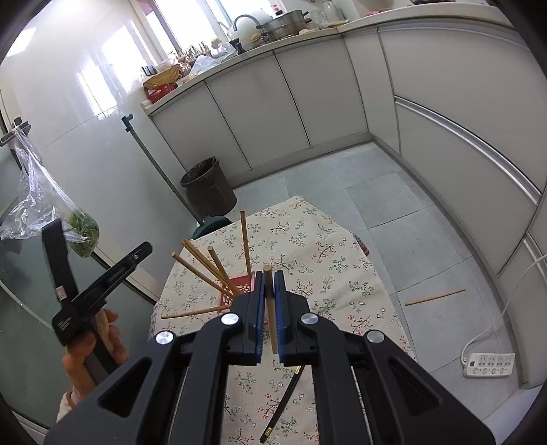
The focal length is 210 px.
Q: From the camera, how far is the spot at column 159, row 304? Reply in plain English.
A: I'd estimate 0.565m.
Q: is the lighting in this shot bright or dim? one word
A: bright
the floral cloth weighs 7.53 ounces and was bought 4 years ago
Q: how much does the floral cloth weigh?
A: 7.53 ounces
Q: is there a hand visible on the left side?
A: yes, a hand is showing on the left.
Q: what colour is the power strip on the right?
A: white
Q: I'd like the distance from the camera to the black chopstick at column 283, row 403. Reply in plain English.
A: Close to 0.275m.
